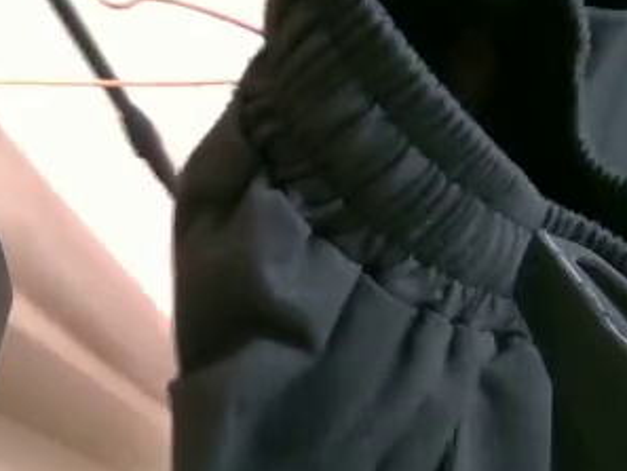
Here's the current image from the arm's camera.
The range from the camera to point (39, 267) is 90 cm.
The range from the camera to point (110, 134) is 103 cm.
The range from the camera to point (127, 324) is 111 cm.
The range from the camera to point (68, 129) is 97 cm.
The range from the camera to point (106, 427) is 106 cm.
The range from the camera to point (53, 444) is 97 cm.
